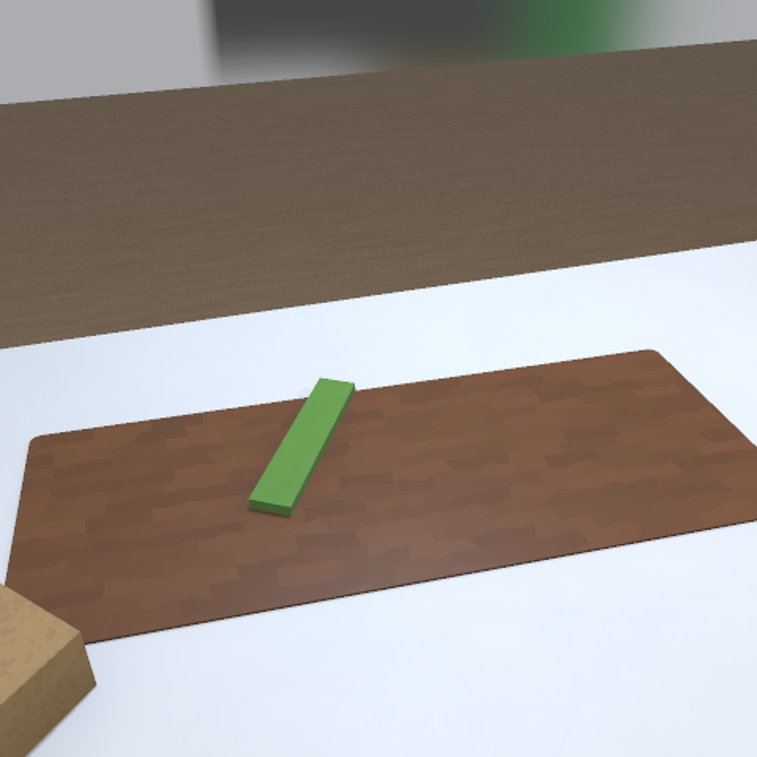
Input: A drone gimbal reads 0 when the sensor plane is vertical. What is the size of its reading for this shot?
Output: 34°
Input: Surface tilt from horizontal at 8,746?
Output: 90°
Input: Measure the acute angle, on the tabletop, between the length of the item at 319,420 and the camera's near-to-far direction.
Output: 15°
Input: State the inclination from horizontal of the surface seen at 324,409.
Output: 0°
